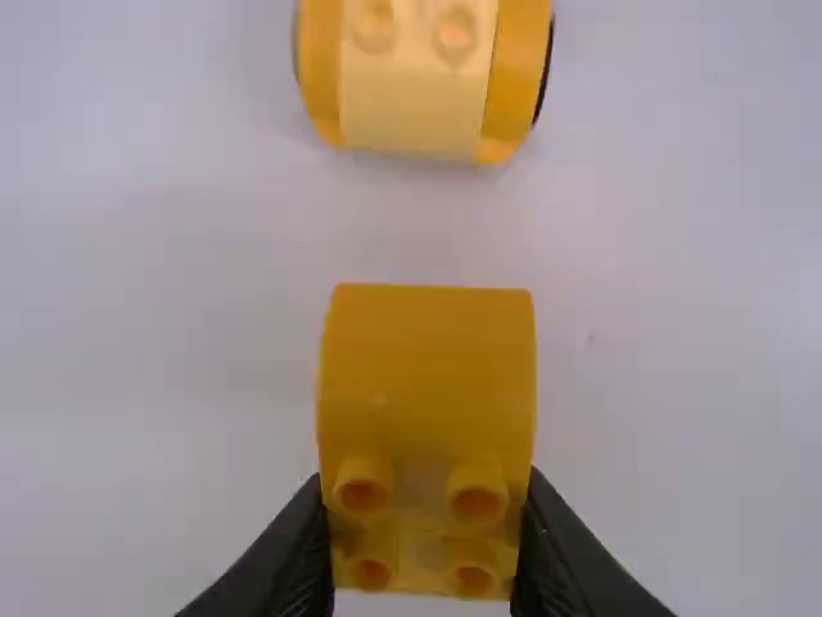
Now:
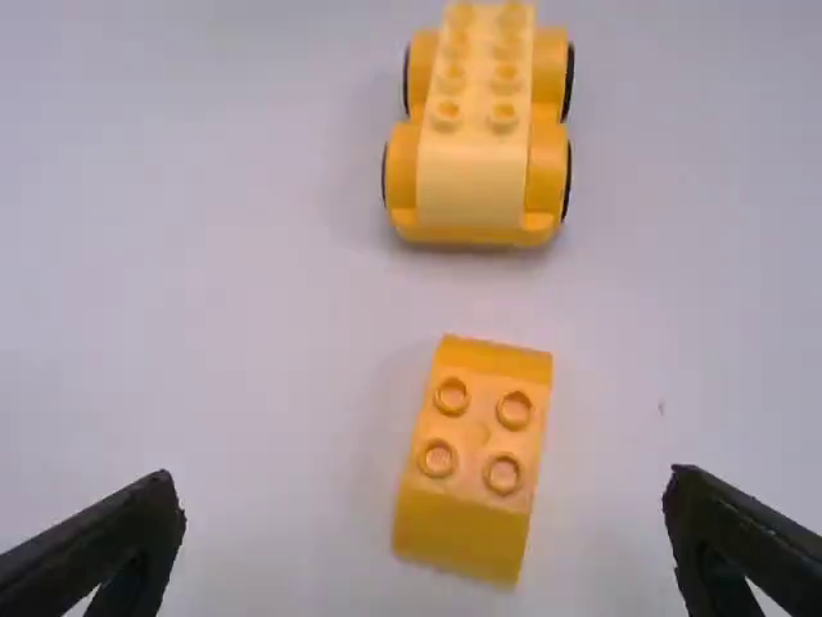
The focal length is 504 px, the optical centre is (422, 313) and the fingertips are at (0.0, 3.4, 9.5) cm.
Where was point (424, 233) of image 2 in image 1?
[352, 146]
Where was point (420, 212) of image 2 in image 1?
[347, 131]
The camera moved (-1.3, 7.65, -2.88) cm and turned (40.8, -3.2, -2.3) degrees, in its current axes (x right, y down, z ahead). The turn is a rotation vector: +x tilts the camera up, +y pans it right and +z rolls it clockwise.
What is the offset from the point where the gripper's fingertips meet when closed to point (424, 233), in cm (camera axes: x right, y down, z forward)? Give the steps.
Match in image 1: (352, 146)
Lens distortion: small
Without the rotation = (352, 146) rotated by (-40.8, 3.2, 2.3) degrees = (380, 519)
Shift in y = 519 - 233 = 286 px
Pixels from centre = 519 - 313 = 206 px
Depth = (focal length * move down - pixels from centre * move ahead) / shift = (504 * 7.65 - 206 * (-2.88)) / 286 = (3855.6 - (-593.28)) / 286 = 4448.88 / 286 = 15.6 cm
Right of the camera = (x - centre x) * depth / focal length = (424 - 422) * 15.6 / 504 = 0.1 cm
Down from the camera = (y - centre y) * depth / focal length = (233 - 313) * 15.6 / 504 = -2.5 cm
Offset = (right, down, depth) - fingertips = (0.1, -2.5, 15.6) - (0.0, 3.4, 9.5) = (0.1, -5.9, 6.1) cm
Would the fingertips close on that exact spot? no
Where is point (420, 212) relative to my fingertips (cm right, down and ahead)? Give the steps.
Match in image 1: (347, 131)
Lens distortion: small
Without the rotation = (347, 131) rotated by (-40.8, 3.2, 2.3) degrees = (376, 503)
Shift in y = 503 - 212 = 291 px
Pixels from centre = 503 - 313 = 190 px
Depth = (focal length * move down - pixels from centre * move ahead) / shift = (504 * 7.65 - 190 * (-2.88)) / 291 = (3855.6 - (-547.2)) / 291 = 4402.8 / 291 = 15.1 cm
Right of the camera = (x - centre x) * depth / focal length = (420 - 422) * 15.1 / 504 = -0.1 cm
Down from the camera = (y - centre y) * depth / focal length = (212 - 313) * 15.1 / 504 = -3.0 cm
Offset = (right, down, depth) - fingertips = (-0.1, -3.0, 15.1) - (0.0, 3.4, 9.5) = (-0.1, -6.4, 5.6) cm
Would the fingertips close on that exact spot? no
